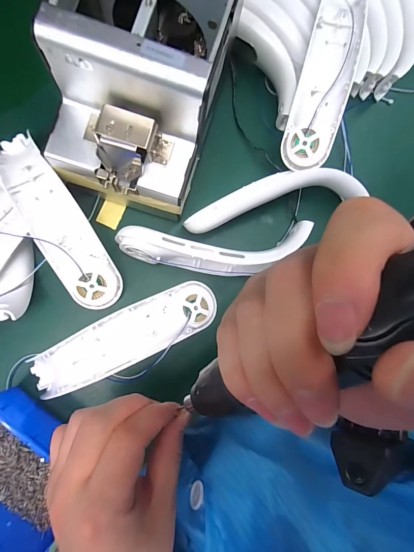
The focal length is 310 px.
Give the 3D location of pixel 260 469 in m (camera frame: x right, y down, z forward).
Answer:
(0.043, 0.157, 0.253)

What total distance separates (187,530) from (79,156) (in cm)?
31.7

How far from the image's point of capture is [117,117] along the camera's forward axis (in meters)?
0.25

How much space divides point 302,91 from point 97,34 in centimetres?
20.7

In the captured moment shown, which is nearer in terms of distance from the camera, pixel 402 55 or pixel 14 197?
pixel 14 197

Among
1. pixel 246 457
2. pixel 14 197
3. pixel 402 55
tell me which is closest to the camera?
pixel 246 457

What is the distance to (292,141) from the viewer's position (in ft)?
1.09

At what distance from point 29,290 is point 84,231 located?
0.258 feet

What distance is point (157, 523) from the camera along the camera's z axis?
0.18 m

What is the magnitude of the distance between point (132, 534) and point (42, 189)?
0.962 feet

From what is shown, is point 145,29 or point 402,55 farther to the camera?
point 402,55

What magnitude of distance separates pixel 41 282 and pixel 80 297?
0.180ft

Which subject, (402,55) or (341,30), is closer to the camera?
(341,30)

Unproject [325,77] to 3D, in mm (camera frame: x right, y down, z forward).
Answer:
(121, -204, 322)

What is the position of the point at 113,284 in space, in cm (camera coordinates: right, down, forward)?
(-9.5, 0.8, 31.6)

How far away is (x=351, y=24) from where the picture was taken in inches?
12.42

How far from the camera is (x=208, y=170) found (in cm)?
39.5

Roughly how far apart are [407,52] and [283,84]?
152 millimetres

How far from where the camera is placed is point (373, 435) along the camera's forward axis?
18.6 cm

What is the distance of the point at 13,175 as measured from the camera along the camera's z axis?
0.29 m

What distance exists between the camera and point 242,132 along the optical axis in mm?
373

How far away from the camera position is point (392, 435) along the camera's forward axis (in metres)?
0.19

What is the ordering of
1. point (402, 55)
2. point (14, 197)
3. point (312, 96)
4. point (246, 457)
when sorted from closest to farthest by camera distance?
point (246, 457), point (14, 197), point (312, 96), point (402, 55)
